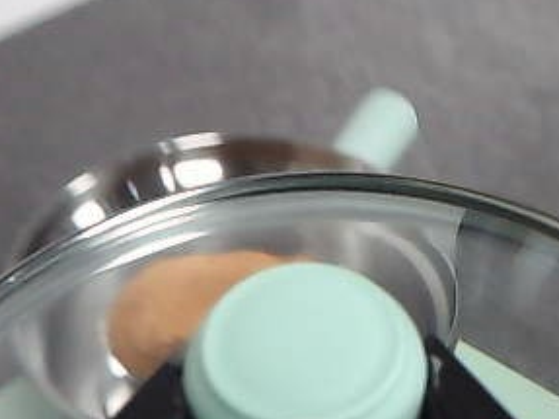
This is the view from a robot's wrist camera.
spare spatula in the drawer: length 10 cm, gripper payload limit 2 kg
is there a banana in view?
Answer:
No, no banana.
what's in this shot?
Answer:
A clear glass lid with a mint-green knob in front of a shiny metal pan with a mint-green handle and something orange-brown inside, over a grey surface.
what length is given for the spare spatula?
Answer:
10 cm
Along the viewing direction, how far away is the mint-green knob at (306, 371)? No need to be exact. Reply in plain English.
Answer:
The depth is 11 cm.
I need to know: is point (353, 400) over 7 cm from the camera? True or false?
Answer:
true
